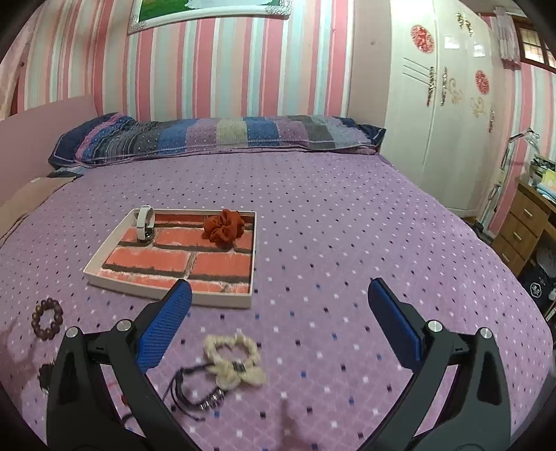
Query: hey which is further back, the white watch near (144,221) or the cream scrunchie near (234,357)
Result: white watch
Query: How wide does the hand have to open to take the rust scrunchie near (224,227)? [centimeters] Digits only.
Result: 8.8
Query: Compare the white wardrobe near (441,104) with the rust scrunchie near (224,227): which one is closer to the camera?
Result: rust scrunchie
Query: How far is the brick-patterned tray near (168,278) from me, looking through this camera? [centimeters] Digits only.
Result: 34.1
